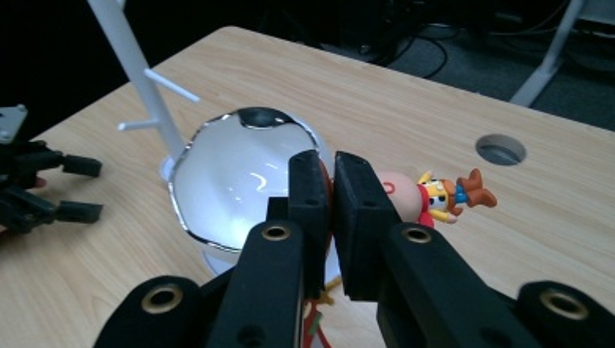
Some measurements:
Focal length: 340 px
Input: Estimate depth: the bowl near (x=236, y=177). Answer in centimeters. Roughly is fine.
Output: 32 cm
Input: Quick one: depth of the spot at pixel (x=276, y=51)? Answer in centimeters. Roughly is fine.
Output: 57 cm
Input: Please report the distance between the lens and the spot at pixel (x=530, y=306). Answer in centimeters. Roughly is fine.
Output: 6 cm
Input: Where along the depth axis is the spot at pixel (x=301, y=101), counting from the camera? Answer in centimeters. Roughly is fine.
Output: 47 cm
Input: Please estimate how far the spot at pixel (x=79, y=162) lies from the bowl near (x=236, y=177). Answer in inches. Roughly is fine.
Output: 9 in
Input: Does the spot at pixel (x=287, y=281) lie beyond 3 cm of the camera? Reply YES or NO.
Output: YES
